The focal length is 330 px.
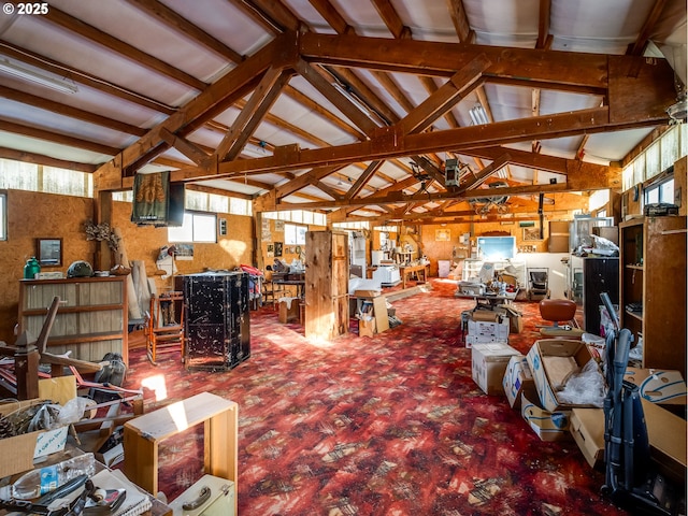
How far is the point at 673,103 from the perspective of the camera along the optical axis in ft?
8.33

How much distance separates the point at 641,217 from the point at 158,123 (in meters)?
6.13

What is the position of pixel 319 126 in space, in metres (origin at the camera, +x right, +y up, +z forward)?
(-0.45, 2.45, 6.06)

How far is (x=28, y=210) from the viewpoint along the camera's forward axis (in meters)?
4.89

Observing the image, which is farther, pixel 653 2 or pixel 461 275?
pixel 461 275

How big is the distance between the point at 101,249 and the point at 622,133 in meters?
8.23

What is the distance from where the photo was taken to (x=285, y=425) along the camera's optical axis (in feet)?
9.68

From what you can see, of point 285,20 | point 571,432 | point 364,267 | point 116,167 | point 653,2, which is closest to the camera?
point 653,2

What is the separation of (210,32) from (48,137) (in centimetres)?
288

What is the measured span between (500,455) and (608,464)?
0.69m

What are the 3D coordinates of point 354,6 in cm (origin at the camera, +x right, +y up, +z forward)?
(10, 249, 322)

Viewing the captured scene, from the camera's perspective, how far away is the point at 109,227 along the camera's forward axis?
18.5 ft

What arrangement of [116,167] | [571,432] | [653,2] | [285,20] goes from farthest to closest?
[116,167], [285,20], [571,432], [653,2]

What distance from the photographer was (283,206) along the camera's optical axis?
879 centimetres

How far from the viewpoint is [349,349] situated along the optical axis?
5.18 metres

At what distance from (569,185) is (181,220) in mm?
6795

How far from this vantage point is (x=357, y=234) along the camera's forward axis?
547 inches

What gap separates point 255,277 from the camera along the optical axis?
838 centimetres

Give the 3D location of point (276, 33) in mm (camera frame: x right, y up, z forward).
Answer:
(-798, 2662, 3865)

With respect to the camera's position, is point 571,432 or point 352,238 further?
point 352,238

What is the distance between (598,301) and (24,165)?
8789 mm

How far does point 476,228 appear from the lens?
54.7 ft

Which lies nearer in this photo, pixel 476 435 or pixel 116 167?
pixel 476 435
